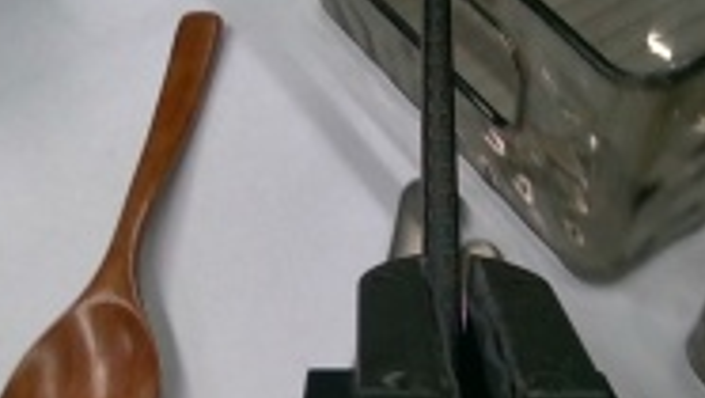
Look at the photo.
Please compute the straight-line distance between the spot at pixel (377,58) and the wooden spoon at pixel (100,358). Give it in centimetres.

Somewhere around 12.9 centimetres.

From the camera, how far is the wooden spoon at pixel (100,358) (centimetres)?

Estimated at 20.7 centimetres.

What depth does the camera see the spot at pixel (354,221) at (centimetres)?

Roughly 23.9 centimetres.

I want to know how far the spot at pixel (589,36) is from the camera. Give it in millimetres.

271 millimetres from the camera.

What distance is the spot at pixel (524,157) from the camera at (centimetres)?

Close to 21.0 centimetres.

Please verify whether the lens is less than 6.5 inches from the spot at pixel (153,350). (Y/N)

N

